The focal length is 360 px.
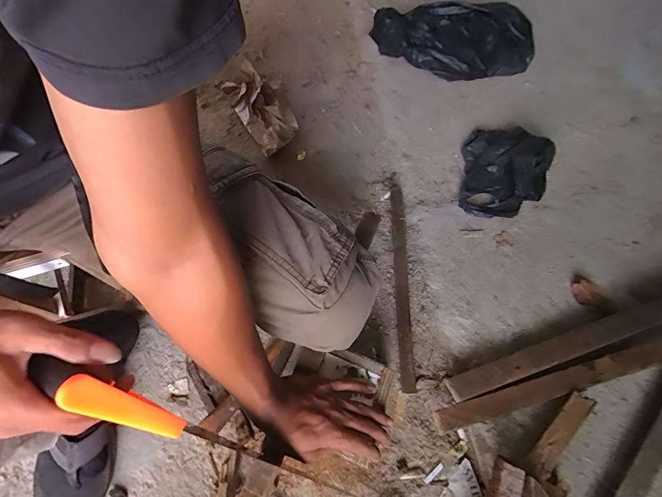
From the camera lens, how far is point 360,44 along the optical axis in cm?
90.8

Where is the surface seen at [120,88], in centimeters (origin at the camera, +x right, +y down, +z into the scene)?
(-9.2, -7.0, 15.9)

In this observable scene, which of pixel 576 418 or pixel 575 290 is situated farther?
pixel 575 290

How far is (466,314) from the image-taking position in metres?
0.581

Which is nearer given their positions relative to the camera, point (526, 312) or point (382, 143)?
point (526, 312)

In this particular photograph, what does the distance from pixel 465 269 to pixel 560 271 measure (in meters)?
0.158

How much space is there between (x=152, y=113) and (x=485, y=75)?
0.875 metres

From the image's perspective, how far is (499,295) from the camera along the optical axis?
591 millimetres

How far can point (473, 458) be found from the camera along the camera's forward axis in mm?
511

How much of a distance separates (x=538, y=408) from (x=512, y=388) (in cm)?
4.4

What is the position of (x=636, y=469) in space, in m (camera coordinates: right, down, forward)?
(0.388, 0.281, 0.463)

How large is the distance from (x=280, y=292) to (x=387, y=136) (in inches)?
21.54

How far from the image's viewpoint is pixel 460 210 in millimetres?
668

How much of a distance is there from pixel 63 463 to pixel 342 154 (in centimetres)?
70.7

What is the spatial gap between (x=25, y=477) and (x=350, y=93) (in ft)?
3.014

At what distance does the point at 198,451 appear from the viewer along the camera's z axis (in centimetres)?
54.6

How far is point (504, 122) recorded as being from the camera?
2.571 feet

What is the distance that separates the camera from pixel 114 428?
0.548 metres

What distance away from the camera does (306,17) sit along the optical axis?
1035 millimetres

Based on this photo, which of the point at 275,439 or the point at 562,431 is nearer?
the point at 275,439

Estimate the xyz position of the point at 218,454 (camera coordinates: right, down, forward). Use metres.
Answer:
(-0.168, 0.308, 0.542)

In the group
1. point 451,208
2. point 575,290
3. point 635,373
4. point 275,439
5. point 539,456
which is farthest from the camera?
point 451,208

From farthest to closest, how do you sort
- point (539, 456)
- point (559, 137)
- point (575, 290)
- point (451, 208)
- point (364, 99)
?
point (364, 99), point (559, 137), point (451, 208), point (575, 290), point (539, 456)
